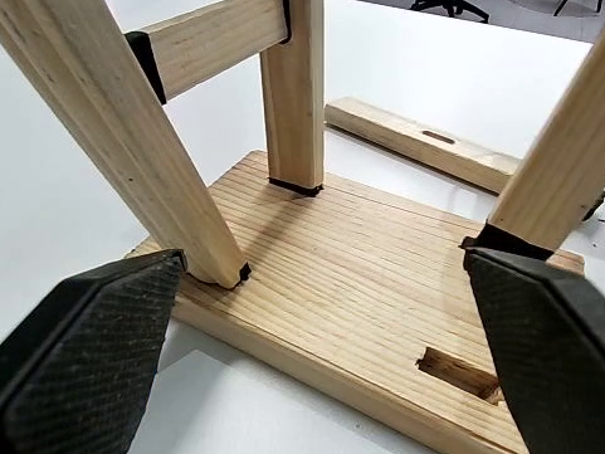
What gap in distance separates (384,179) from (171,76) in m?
0.217

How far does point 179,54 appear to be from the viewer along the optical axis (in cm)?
13.4

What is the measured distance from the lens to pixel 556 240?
0.190 meters

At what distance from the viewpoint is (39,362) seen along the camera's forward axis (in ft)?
0.173

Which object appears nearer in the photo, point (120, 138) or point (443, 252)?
point (120, 138)

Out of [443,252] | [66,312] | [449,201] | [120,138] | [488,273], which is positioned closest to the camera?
[66,312]

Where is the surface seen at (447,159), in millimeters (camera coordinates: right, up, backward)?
(120, 56, -312)

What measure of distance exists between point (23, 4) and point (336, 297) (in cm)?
16.5

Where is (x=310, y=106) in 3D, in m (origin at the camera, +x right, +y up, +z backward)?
(0.005, 0.072, -0.228)

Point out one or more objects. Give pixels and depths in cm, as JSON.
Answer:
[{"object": "board", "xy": [364, 284], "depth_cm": 20.8}]

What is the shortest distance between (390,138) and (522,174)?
0.535 ft

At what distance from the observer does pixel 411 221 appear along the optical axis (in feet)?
0.809

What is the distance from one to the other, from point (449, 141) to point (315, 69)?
15.6 cm

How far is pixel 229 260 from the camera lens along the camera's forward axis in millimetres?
192

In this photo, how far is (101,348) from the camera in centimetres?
6.4

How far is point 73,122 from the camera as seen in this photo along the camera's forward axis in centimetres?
12.3

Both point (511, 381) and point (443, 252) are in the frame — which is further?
point (443, 252)

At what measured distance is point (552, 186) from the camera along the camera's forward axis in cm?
18.1
